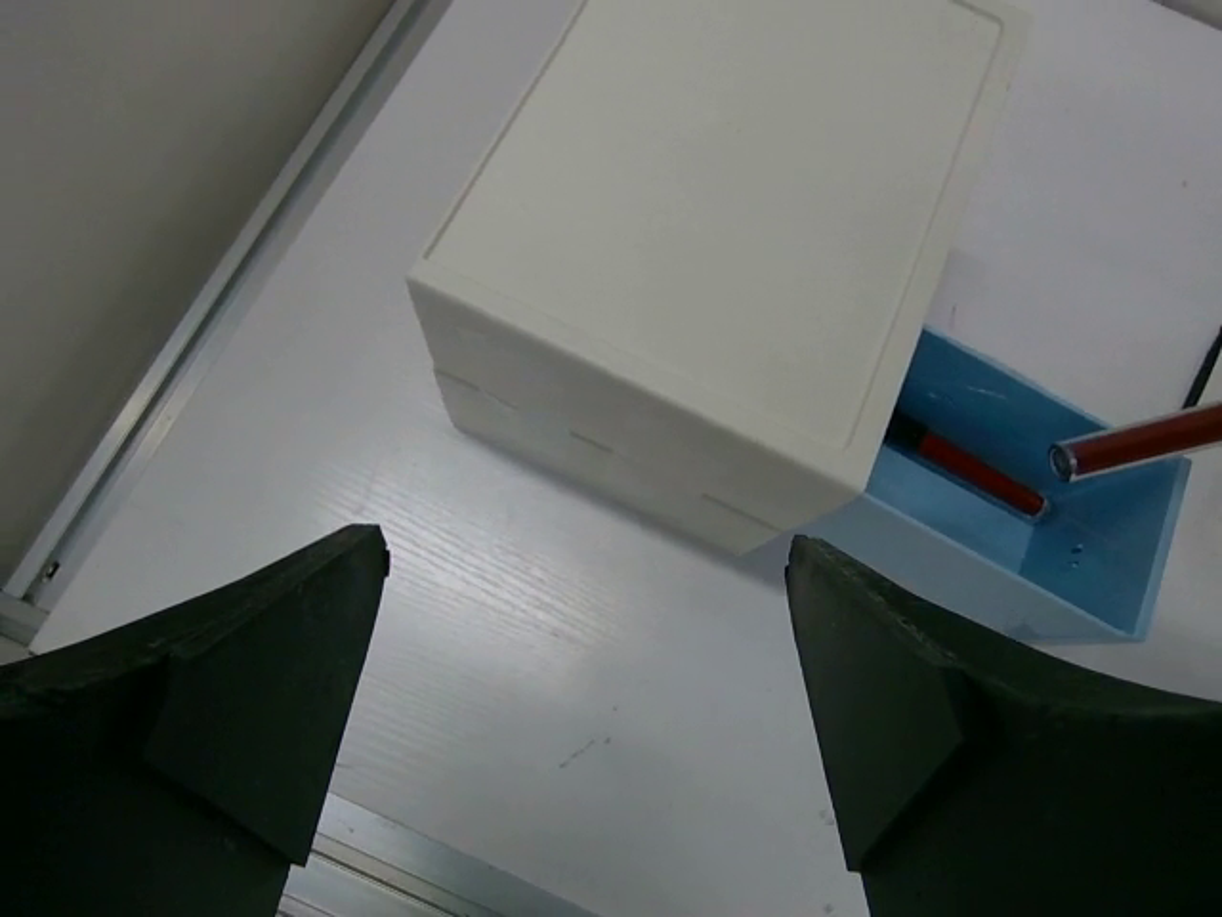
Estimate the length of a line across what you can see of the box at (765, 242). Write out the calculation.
Real size ≈ 16.3 cm
Opposite edges: (493, 146), (928, 300)
Size in the image = √((928 - 493)² + (300 - 146)²) = 461 px
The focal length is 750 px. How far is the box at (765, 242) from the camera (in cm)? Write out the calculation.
Distance from the camera = focal length · real size / size in the image = 750 · 16.3 / 461 = 26.5 cm
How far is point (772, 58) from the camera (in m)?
0.29
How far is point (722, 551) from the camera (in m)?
0.40
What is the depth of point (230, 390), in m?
0.39
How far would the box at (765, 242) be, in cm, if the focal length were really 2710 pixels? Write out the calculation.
Distance from the camera = focal length · real size / size in the image = 2710 · 16.3 / 461 = 95.8 cm
